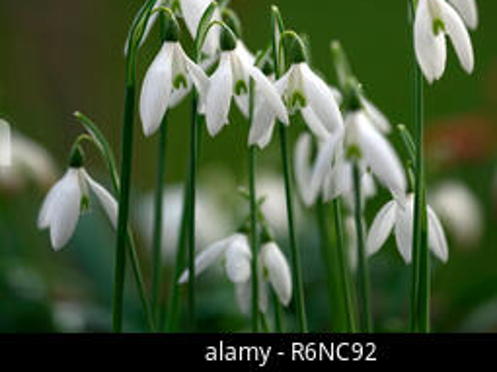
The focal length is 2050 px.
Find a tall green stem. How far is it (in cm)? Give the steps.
Location: (287, 180)
Edge pixels: (275, 8), (303, 332)
Size in the image = sqrt((303 - 275)**2 + (332 - 8)**2) = 325 px
Physical size ~ 7.9 cm
Distance = focal length * physical size / size in the image = 2050 * 7.9 / 325 = 49.8 cm
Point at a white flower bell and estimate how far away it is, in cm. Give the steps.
Location: (73, 203)
Edge pixels: (51, 244), (90, 176)
Size in the image = sqrt((90 - 51)**2 + (244 - 176)**2) = 78 px
Physical size ~ 1.9 cm
Distance = focal length * physical size / size in the image = 2050 * 1.9 / 78 = 49.9 cm
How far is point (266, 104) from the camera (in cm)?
48.9
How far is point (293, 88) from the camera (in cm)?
49.1
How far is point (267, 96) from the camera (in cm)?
47.9
